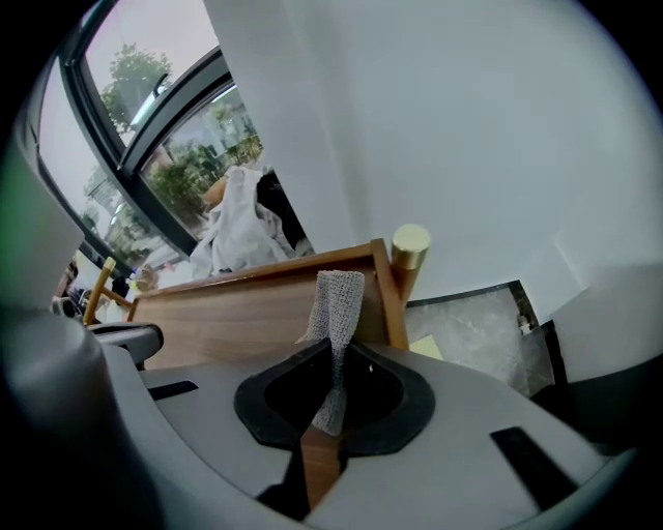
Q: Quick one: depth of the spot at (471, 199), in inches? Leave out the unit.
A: 10.3
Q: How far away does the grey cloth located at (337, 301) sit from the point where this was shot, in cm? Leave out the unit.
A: 10.1
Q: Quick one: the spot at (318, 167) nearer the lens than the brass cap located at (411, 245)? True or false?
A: false
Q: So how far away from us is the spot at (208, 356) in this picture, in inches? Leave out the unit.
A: 5.0
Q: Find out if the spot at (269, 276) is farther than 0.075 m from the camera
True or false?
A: true
